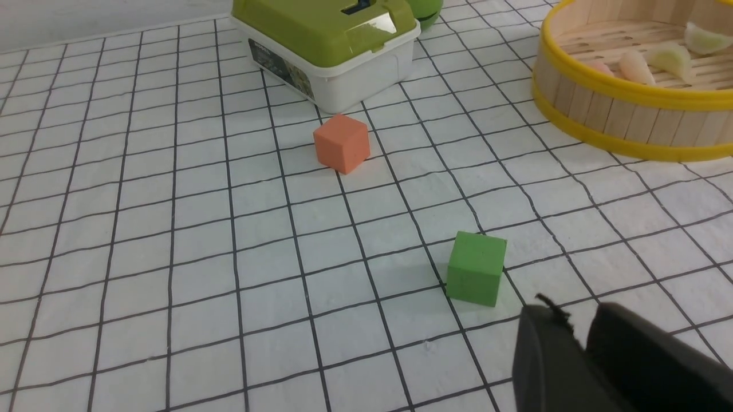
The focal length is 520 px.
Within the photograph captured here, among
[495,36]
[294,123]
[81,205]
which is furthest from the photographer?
[495,36]

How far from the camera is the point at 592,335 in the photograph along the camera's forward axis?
11.0 cm

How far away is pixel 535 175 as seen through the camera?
0.448 m

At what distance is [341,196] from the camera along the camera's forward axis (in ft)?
1.466

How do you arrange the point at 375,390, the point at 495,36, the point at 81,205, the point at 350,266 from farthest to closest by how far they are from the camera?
the point at 495,36 > the point at 81,205 > the point at 350,266 > the point at 375,390

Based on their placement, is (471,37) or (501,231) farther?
(471,37)

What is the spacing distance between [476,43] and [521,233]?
12.29 inches

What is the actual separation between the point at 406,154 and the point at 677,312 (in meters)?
0.248

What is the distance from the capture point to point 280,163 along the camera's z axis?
48.6 cm

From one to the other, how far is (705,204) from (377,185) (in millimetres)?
262

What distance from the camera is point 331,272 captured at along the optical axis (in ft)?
1.269

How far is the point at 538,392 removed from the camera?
95mm

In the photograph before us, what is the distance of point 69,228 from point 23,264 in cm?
4.5

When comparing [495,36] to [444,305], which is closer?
[444,305]

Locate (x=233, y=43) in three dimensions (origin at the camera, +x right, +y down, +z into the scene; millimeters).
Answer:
(-176, -218, 670)

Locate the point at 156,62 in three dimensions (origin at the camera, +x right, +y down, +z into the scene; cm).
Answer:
(-26.5, -18.6, 64.6)

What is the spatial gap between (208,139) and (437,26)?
329mm

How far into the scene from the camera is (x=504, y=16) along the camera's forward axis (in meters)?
0.666

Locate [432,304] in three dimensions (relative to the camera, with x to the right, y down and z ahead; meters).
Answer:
(0.043, 0.064, 0.359)

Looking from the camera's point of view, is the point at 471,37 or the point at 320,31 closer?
the point at 320,31

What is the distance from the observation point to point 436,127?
0.508 meters

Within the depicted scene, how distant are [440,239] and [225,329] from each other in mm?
172

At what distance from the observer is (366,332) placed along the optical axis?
0.347m
